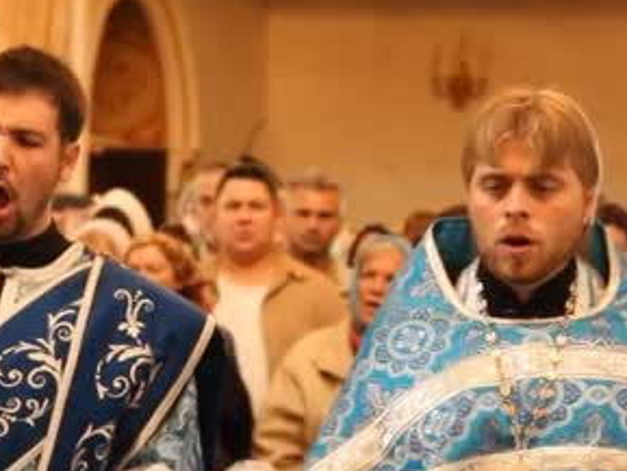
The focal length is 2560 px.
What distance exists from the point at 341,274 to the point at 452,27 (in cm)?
1154

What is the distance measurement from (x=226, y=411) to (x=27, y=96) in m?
2.11

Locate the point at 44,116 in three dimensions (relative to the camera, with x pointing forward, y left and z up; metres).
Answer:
(4.02, 0.42, 0.19)

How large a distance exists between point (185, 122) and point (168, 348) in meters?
16.0

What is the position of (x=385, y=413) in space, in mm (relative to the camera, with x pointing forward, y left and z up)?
(4065, -113, -282)

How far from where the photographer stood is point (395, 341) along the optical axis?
4.09 meters

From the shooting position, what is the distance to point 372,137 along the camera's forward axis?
880 inches

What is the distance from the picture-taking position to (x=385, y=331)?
13.5 feet

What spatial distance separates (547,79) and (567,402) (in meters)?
18.2

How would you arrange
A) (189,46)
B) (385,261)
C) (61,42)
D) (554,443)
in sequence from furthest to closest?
1. (189,46)
2. (61,42)
3. (385,261)
4. (554,443)

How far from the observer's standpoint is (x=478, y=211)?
4.00 m

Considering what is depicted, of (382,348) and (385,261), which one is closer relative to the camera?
(382,348)

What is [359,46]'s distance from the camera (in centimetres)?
2237

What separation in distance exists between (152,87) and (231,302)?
12131 mm

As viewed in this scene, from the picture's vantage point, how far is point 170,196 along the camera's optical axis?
65.1ft

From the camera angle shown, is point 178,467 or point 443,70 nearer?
point 178,467

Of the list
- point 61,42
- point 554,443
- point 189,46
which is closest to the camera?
point 554,443

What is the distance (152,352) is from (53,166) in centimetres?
34

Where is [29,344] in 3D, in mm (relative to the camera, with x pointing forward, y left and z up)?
(4009, 447, -171)

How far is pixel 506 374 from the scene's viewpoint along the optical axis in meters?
3.98

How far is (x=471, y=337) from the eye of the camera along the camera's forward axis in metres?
4.03

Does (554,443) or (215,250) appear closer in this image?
(554,443)

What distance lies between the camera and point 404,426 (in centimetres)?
402
